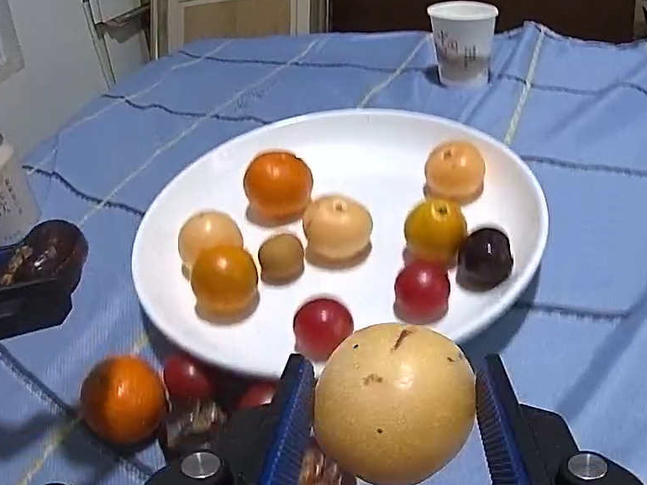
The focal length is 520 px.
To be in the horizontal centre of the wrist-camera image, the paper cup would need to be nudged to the left.
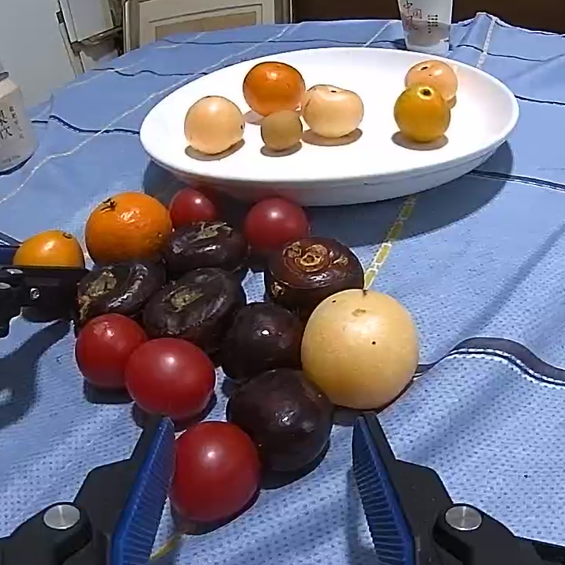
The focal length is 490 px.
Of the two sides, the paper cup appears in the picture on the right.
